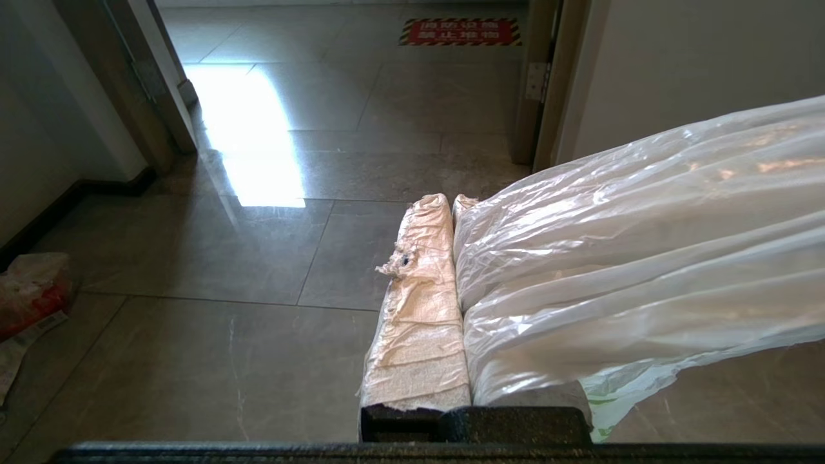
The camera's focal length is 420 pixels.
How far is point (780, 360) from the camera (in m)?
0.776
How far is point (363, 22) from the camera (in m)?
2.348
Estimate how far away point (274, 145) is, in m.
1.411
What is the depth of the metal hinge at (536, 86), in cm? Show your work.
Actual size ≈ 9.4 cm
Endpoints: (534, 100), (540, 62)
Size in pixels = sqrt((540 - 534)^2 + (100 - 62)^2) = 38 px
Distance from the camera = focal length * actual size / size in pixels = 420 * 9.4 / 38 = 103.9 cm
